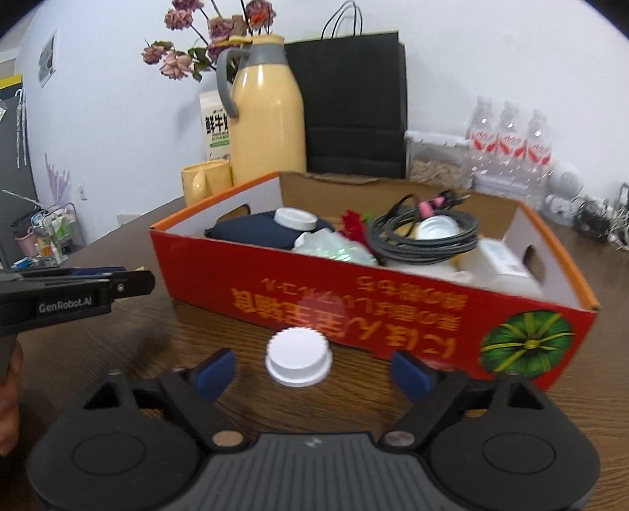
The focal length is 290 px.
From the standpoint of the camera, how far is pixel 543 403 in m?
0.062

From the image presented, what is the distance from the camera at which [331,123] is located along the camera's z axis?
515mm

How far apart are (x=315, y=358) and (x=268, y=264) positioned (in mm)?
64

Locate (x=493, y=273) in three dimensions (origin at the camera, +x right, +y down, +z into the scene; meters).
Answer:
(0.106, -0.006, 0.152)

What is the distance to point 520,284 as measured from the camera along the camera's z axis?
5.54 inches

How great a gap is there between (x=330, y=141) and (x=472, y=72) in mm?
353

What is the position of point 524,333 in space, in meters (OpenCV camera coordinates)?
(0.116, 0.028, 0.131)

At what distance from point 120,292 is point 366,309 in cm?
14.6

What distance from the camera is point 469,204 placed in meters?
0.307

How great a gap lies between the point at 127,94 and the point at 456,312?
1.254m

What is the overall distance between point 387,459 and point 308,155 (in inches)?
23.53

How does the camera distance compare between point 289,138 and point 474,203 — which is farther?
point 289,138

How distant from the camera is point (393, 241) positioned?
19.9 centimetres

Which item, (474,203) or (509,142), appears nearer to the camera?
(474,203)

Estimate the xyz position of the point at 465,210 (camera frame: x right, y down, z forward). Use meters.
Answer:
(0.181, -0.090, 0.314)

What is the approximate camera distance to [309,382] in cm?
17.1

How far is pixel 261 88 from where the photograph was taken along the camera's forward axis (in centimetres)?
39.5

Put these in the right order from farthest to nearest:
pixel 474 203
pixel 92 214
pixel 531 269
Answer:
pixel 92 214
pixel 474 203
pixel 531 269

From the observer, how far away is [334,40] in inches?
16.53

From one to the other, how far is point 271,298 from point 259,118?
366mm

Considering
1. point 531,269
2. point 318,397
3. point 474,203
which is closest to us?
point 318,397

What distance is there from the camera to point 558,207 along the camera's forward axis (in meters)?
0.444

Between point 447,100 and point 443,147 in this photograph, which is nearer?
point 443,147
